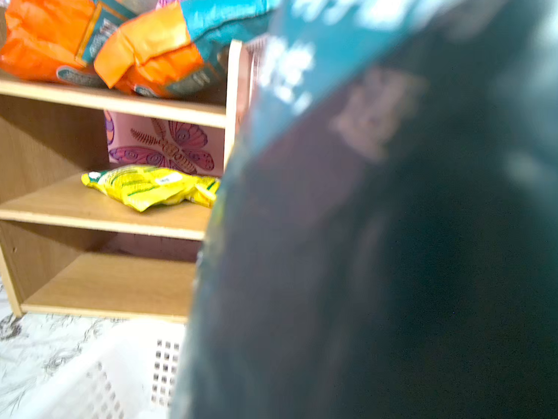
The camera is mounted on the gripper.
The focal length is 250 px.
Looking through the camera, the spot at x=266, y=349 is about 6.3 cm away.
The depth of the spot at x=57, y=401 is 22.9 cm.
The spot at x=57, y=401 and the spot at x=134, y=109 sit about 27.6 cm from each other.
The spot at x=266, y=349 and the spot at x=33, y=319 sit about 52.8 cm from each other.
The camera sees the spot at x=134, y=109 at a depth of 30.3 cm.
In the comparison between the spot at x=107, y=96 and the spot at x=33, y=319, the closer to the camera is the spot at x=107, y=96.
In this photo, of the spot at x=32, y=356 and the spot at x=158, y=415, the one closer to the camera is the spot at x=158, y=415.
